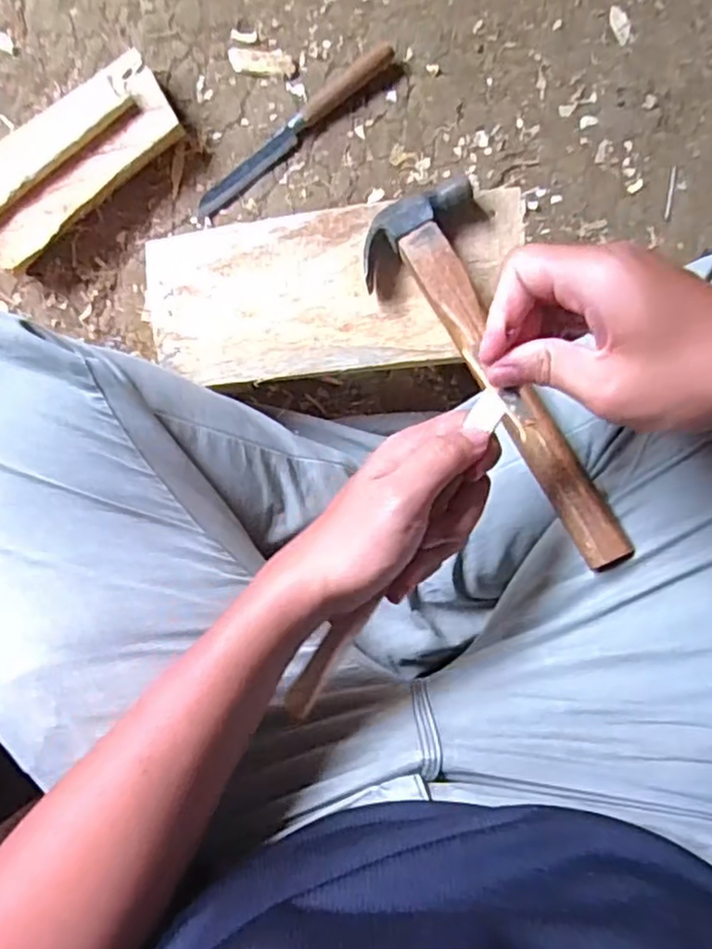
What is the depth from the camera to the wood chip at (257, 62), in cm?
59.3
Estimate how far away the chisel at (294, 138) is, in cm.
59.7
